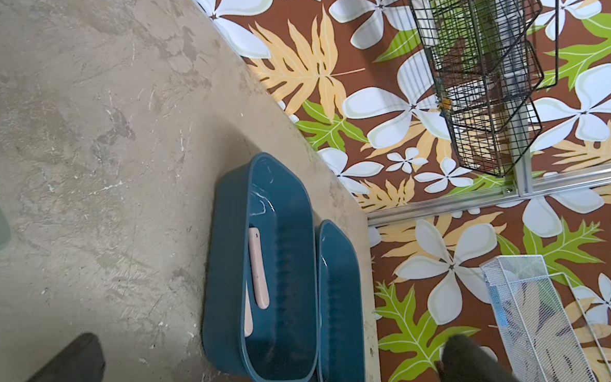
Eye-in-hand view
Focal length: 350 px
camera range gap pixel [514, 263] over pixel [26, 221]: 56.0 cm
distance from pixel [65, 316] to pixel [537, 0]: 68.7 cm
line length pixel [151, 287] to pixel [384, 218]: 81.7 cm
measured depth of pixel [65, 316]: 25.6 cm
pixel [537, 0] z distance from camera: 52.8 cm
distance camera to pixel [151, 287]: 32.9 cm
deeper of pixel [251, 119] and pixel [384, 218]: pixel [384, 218]
